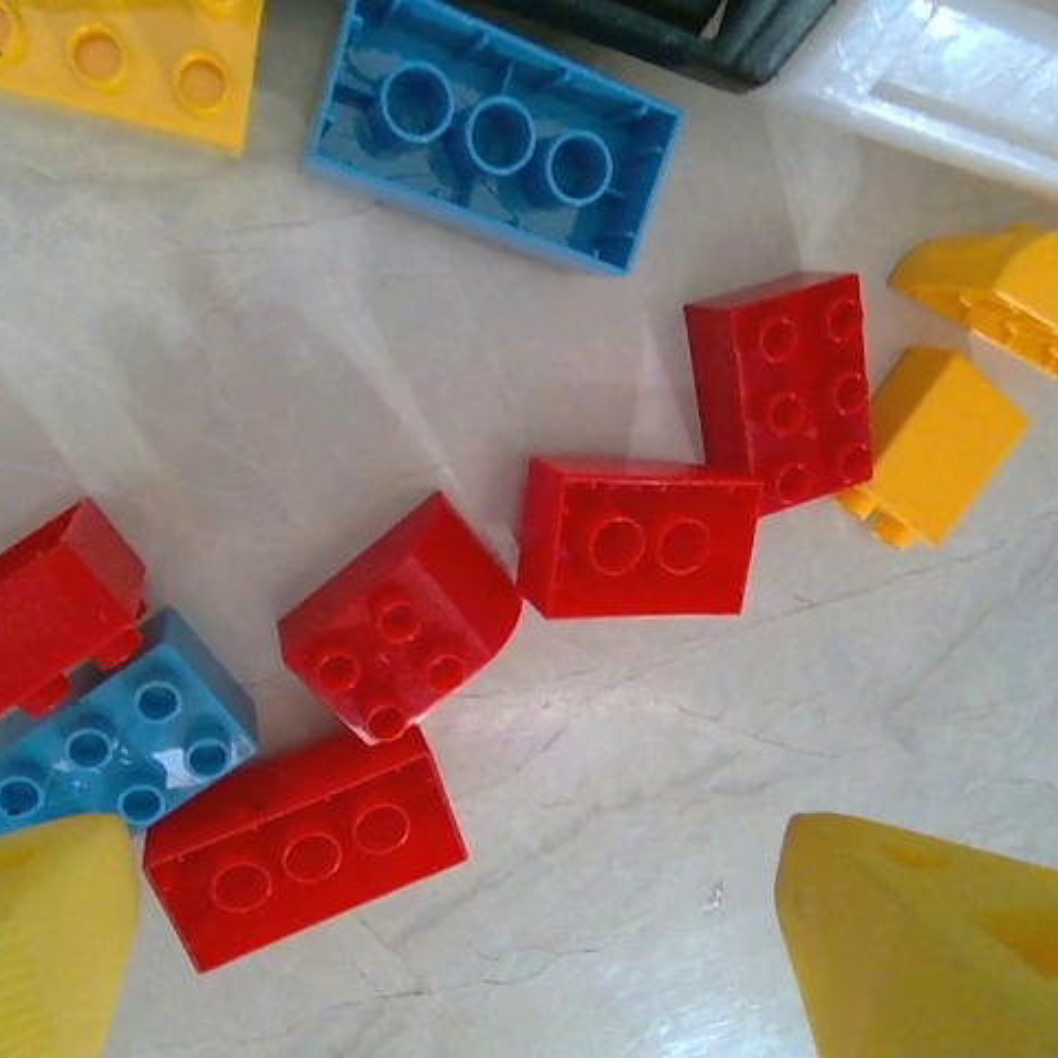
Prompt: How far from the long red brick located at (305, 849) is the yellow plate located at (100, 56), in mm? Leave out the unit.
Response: 155

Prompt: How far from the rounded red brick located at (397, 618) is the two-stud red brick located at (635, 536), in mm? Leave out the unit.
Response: 54

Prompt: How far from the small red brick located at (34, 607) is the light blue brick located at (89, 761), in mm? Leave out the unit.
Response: 37

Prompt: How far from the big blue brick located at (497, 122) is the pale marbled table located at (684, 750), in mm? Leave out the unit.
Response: 162

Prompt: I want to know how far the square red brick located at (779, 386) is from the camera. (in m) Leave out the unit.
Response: 0.185

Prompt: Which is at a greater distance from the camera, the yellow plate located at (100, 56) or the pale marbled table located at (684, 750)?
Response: pale marbled table

